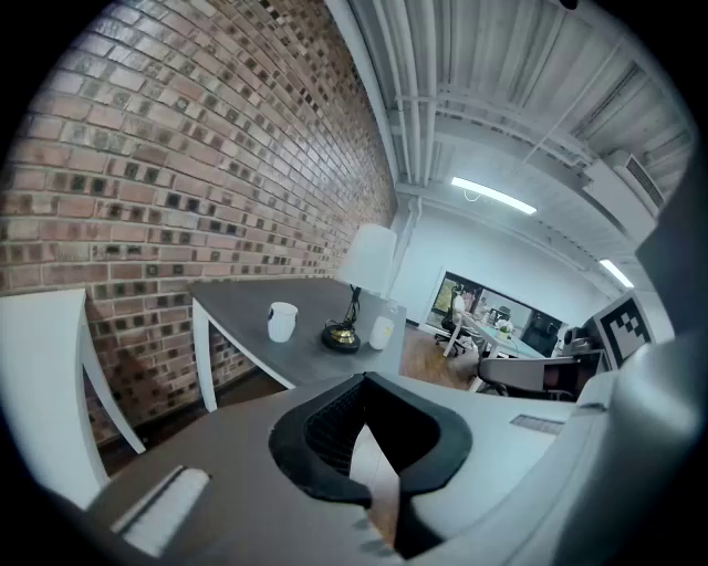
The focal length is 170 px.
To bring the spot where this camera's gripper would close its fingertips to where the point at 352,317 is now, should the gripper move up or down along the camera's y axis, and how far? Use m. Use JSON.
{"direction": "down", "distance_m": 0.050}

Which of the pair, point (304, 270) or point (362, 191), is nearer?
point (304, 270)

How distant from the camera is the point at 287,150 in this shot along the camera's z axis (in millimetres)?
659

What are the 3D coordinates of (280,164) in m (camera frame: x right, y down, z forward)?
(-0.376, -0.588, 0.668)

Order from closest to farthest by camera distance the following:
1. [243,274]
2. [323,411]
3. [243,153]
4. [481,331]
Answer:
[323,411] → [243,153] → [243,274] → [481,331]

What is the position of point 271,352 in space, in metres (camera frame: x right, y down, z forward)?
(-0.213, 0.169, 0.371)

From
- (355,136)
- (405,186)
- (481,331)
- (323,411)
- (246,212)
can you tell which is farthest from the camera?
(405,186)

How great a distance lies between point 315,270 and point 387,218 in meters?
2.03

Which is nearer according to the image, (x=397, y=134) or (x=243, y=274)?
(x=243, y=274)

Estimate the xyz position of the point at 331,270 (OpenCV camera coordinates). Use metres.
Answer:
(-0.256, -0.137, 1.608)

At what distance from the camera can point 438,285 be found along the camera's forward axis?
306.0cm

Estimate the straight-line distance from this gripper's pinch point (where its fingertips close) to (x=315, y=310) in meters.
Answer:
0.64

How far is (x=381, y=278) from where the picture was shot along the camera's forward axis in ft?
1.46

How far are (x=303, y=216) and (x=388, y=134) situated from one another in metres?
1.61

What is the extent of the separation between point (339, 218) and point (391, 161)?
1.37m

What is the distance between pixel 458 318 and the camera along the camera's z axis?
2.83 metres

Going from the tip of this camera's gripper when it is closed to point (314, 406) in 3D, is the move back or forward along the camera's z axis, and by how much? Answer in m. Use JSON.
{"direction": "back", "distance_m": 0.044}

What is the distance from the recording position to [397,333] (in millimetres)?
770

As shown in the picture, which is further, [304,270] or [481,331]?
[481,331]

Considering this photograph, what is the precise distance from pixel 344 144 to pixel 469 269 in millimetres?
2996

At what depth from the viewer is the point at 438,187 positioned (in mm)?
2406

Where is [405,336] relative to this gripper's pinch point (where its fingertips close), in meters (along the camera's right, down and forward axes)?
(0.825, 0.860, 2.668)

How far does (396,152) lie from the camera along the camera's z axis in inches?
78.91

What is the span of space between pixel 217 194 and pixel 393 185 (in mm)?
2581

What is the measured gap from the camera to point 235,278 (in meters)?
0.69

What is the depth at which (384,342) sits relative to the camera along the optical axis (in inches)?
21.68

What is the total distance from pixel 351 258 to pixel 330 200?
929 mm
